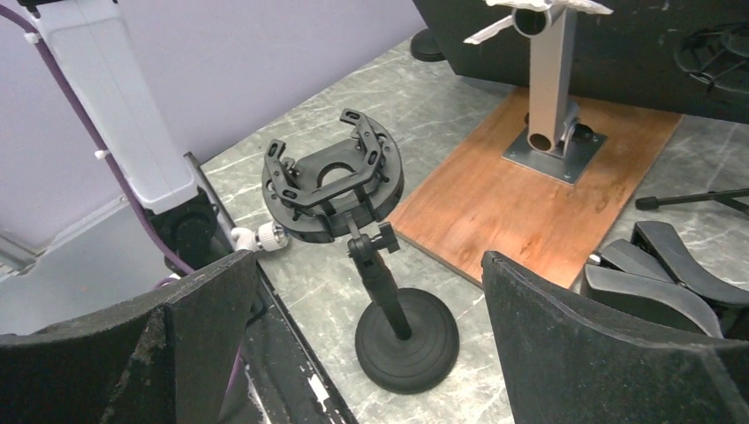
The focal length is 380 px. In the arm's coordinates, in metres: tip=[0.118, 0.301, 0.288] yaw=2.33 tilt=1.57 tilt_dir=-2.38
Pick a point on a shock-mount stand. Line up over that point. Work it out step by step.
Shock-mount stand: pixel (406, 340)
Where the gripper would land: (444, 418)
Error right in the image: about -0.030 m
Error up in the image: about 0.070 m
Image right, in the arm's axes = (cos(yaw), sin(yaw)) = (cos(2.33), sin(2.33)) = (-0.688, 0.725)
Image up, in the arm's axes = (-sin(yaw), cos(yaw)) = (-0.725, -0.688)
Move = error right * image right + error up * image up = -0.030 * (-0.688, 0.725) + 0.070 * (-0.725, -0.688) = (-0.030, -0.070) m
Goal = tip + move = (0.118, 0.301) + (-0.030, -0.070) = (0.088, 0.231) m
Distance to move = sqrt((-0.030)^2 + (-0.070)^2) = 0.076 m
Lined up before moving (within 0.02 m)? 0.076 >= 0.02, so no
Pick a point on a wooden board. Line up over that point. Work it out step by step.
Wooden board: pixel (487, 205)
Where the gripper would land: (444, 418)
Error right in the image: about 0.079 m
Error up in the image: about 0.231 m
Image right, in the arm's axes = (cos(yaw), sin(yaw)) = (cos(2.33), sin(2.33)) = (-0.688, 0.725)
Image up, in the arm's axes = (-sin(yaw), cos(yaw)) = (-0.725, -0.688)
Move = error right * image right + error up * image up = 0.079 * (-0.688, 0.725) + 0.231 * (-0.725, -0.688) = (-0.222, -0.102) m
Goal = tip + move = (0.118, 0.301) + (-0.222, -0.102) = (-0.104, 0.199) m
Distance to move = sqrt((-0.222)^2 + (-0.102)^2) = 0.244 m
Lined up before moving (within 0.02 m)? 0.244 >= 0.02, so no
